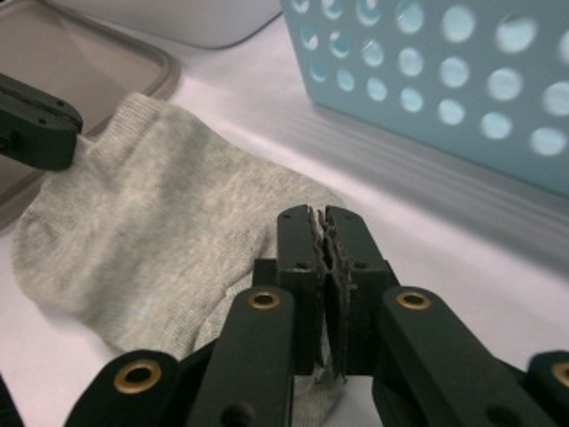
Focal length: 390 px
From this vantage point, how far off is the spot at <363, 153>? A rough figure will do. 6 inches
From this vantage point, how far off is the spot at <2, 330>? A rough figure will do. 6 inches
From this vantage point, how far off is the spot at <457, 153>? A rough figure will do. 6 inches
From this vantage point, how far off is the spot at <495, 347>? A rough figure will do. 4 inches
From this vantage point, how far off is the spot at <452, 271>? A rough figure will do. 5 inches
